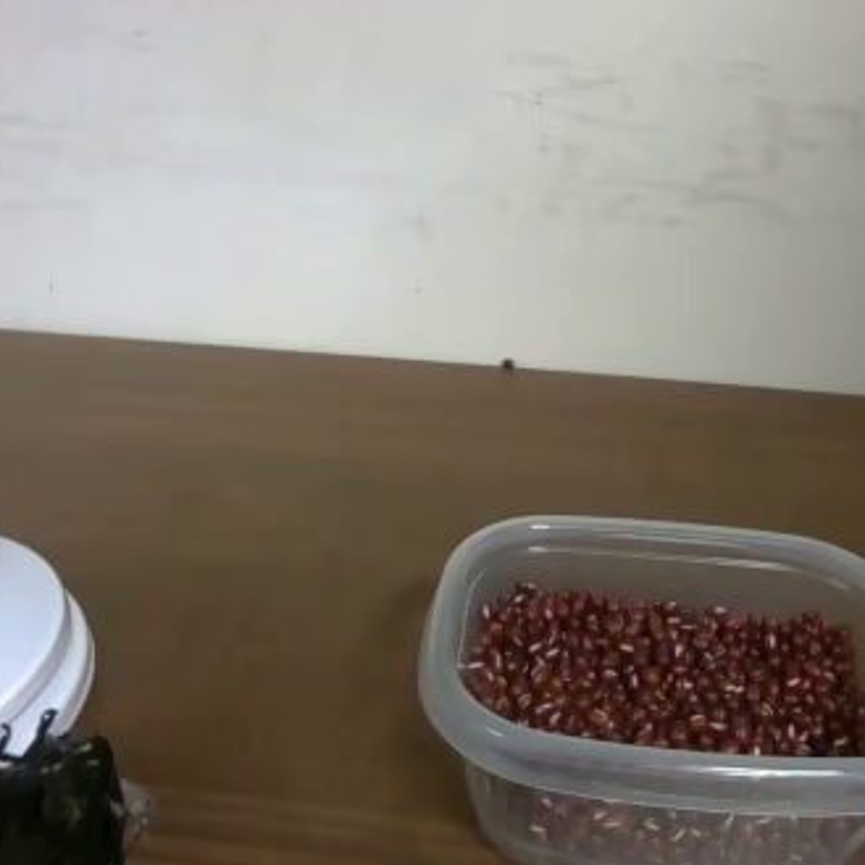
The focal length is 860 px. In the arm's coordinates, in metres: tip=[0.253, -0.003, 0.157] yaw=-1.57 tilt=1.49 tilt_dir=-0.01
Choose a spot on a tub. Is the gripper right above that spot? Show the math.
Tub: at (687, 690)
Going straight down, the gripper lands: below the picture
Offset right in the picture ≈ 0.057 m
Offset up in the picture ≈ 0.150 m
Picture right, in the arm's axes = (cos(yaw), sin(yaw)) = (cos(-1.57), sin(-1.57)) = (0.001, -1.000)
Picture up, in the arm's axes = (-sin(yaw), cos(yaw)) = (1.000, 0.001)
Move = offset right * picture right + offset up * picture up = 0.057 * (0.001, -1.000) + 0.150 * (1.000, 0.001) = (0.150, -0.057) m
New position = tip + move = (0.253, -0.003) + (0.150, -0.057) = (0.403, -0.060) m
Length of the move = sqrt(0.150^2 + (-0.057)^2) = 0.160 m
Lined up (within 0.02 m)? 0.160 >= 0.02, so no
